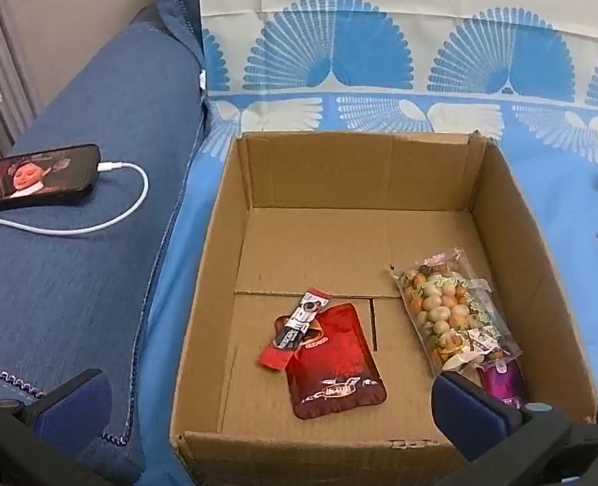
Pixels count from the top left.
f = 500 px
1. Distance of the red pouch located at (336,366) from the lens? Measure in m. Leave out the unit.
0.408
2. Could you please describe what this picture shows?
An open box holding a few colourful packets sits on a blue and white patterned cloth, beside a blue padded armrest with a phone plugged into a white cable.
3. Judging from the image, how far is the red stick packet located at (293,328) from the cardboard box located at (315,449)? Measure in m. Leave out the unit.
0.175
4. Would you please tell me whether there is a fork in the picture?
No, there isn't.
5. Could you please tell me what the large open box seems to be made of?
Brown cardboard
